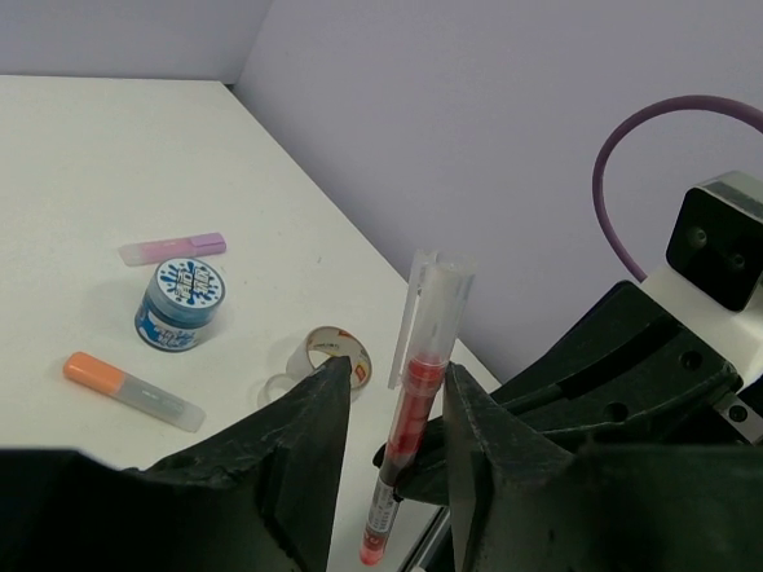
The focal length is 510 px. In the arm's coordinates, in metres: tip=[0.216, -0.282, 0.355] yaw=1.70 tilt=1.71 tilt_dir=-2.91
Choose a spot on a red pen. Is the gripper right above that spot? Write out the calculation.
Red pen: at (423, 355)
Going straight down, the gripper lands at: (393, 372)
Offset right in the picture ~ 0.000 m
Offset up in the picture ~ -0.004 m
Picture right, in the arm's axes = (cos(yaw), sin(yaw)) = (cos(1.70), sin(1.70)) = (-0.129, 0.992)
Picture up, in the arm's axes = (-sin(yaw), cos(yaw)) = (-0.992, -0.129)
Move = offset right * picture right + offset up * picture up = 0.000 * (-0.129, 0.992) + (-0.004) * (-0.992, -0.129) = (0.004, 0.001) m
Target = tip + move = (0.216, -0.282) + (0.004, 0.001) = (0.220, -0.281) m
Length of the move = sqrt(0.004**2 + 0.001**2) = 0.004 m
Lined up (within 0.02 m)? 0.004 < 0.02, so yes
